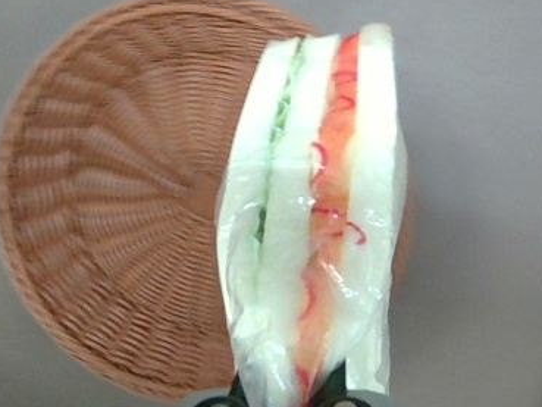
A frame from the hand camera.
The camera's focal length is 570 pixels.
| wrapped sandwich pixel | (316, 218) |
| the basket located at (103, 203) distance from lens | 0.459 meters |
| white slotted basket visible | no |
